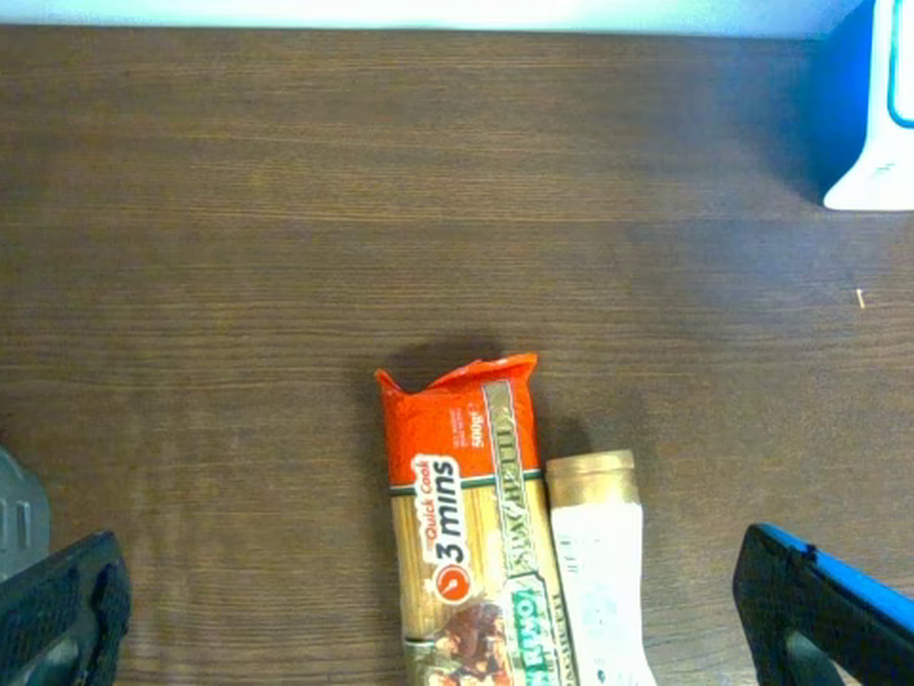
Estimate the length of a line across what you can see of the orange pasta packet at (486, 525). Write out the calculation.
True size ~ 7.9 cm
Endpoints: (397, 536), (546, 519)
Size in the image = sqrt((546 - 397)**2 + (536 - 519)**2) = 150 px
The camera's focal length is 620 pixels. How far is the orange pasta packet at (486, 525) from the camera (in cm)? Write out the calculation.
Distance from the camera = focal length * true size / size in the image = 620 * 7.9 / 150 = 32.7 cm
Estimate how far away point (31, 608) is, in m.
0.073
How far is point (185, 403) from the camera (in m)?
0.362
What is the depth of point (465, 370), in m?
0.346
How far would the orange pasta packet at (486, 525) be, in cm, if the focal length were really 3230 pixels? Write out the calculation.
Distance from the camera = focal length * true size / size in the image = 3230 * 7.9 / 150 = 170.1 cm
